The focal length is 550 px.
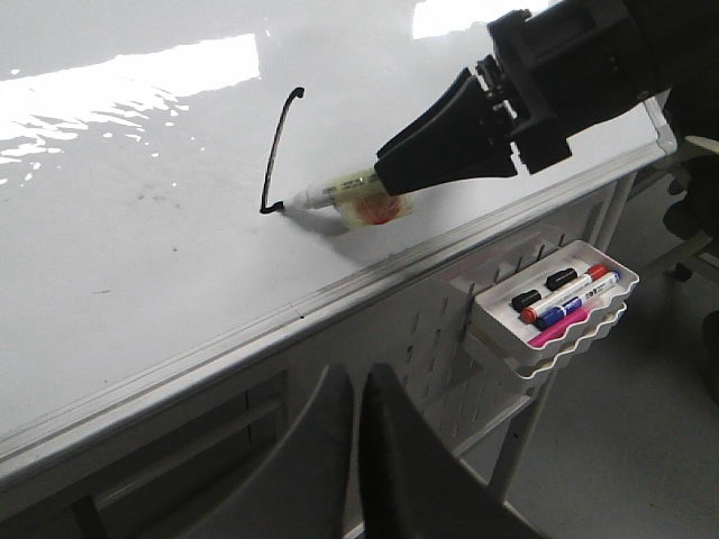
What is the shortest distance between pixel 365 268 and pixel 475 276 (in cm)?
23.0

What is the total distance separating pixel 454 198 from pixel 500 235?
4.9 cm

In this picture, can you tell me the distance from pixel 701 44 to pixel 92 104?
29.9cm

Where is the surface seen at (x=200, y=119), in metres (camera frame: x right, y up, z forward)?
(-0.094, 0.075, 0.328)

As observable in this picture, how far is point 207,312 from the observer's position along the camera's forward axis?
0.303 meters

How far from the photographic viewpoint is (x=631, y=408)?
56.94 inches

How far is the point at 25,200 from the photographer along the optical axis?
27.4 cm

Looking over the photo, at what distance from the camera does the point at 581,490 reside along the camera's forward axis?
4.107ft

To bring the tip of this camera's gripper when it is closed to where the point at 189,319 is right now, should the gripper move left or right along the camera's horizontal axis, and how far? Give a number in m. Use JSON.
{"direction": "left", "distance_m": 0.091}

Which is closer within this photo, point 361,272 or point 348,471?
point 348,471

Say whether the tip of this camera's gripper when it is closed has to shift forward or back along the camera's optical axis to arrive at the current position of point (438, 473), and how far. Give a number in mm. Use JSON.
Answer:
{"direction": "back", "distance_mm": 42}

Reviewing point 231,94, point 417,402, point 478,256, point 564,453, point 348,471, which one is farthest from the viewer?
point 564,453

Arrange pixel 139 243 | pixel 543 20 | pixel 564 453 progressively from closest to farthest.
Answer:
1. pixel 543 20
2. pixel 139 243
3. pixel 564 453

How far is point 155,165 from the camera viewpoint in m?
0.308

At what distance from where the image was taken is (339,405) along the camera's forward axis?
0.303 ft

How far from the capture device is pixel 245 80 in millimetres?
350

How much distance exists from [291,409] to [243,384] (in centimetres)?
8.6

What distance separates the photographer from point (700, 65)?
0.255 m

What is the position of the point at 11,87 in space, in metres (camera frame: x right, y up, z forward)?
(-0.177, 0.081, 0.284)

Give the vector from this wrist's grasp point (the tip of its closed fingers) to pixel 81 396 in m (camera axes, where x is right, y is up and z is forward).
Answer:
(-0.132, -0.038, 0.149)

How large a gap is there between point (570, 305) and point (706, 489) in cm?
101.9

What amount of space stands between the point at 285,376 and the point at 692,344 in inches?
63.56

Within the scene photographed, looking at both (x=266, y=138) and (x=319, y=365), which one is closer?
(x=266, y=138)

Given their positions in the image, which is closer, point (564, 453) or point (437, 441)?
point (437, 441)

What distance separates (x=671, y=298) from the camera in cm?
180.2

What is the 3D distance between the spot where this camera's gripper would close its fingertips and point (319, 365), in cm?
33.6

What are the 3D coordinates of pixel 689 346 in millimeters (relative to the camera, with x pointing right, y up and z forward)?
(961, -289, 1634)
